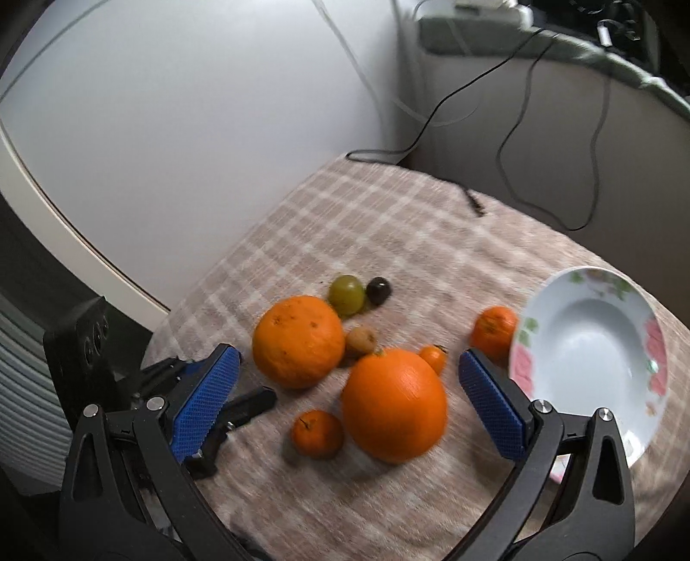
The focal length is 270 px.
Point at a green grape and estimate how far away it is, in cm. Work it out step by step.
Pixel: (346, 293)
Edge pixels: (335, 280), (359, 310)
Size in pixels = sqrt((359 - 335)^2 + (310 - 280)^2) = 38 px
Real size: about 3.4 cm
Depth = focal length * real size / size in pixels = 270 * 3.4 / 38 = 24.2 cm
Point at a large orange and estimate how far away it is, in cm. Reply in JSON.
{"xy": [393, 402], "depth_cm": 12.8}
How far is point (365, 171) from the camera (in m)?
0.353
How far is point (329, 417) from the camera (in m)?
0.170
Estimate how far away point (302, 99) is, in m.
0.328
